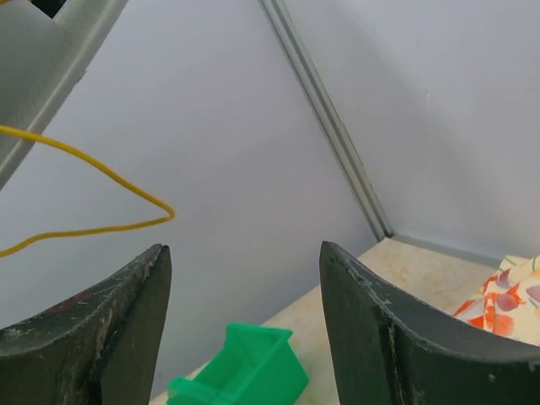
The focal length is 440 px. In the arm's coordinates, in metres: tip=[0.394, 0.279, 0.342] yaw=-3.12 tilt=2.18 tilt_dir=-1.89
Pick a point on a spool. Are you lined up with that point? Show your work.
Spool: pixel (7, 84)
Where the gripper would land if lowered straight down: (245, 252)
Gap right in the picture ≈ -0.054 m
Gap up in the picture ≈ 0.017 m
Picture right, in the arm's axes = (cos(yaw), sin(yaw)) = (cos(-3.12), sin(-3.12)) = (-1.000, -0.022)
Picture up, in the arm's axes = (-sin(yaw), cos(yaw)) = (0.022, -1.000)
Move = gap right × picture right + gap up × picture up = -0.054 × (-1.000, -0.022) + 0.017 × (0.022, -1.000) = (0.054, -0.016) m
Goal = tip + move = (0.394, 0.279) + (0.054, -0.016) = (0.448, 0.263) m
Distance to move = √(0.054² + (-0.016)²) = 0.056 m
Lined up (within 0.02 m)? 0.056 ≥ 0.02, so no
